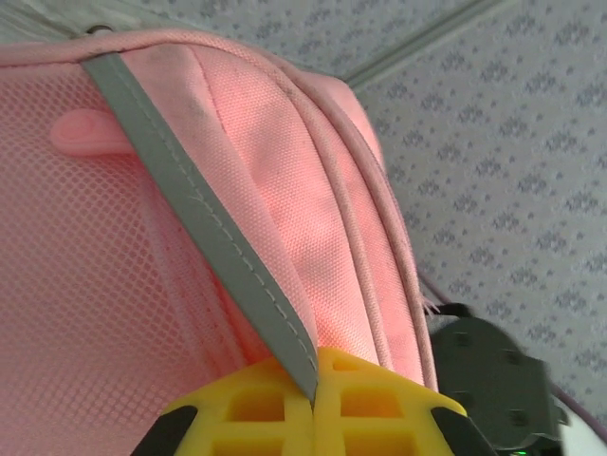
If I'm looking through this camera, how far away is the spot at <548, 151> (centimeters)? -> About 69.0 centimeters from the camera.
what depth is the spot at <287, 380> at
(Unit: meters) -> 0.072 meters, roughly.
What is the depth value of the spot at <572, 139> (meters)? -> Its depth is about 0.666 meters.
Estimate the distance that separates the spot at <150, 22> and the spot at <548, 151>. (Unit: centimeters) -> I'd say 70.2 centimeters.
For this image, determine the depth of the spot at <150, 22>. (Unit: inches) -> About 19.2 inches from the camera.
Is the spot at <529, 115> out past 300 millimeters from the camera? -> yes
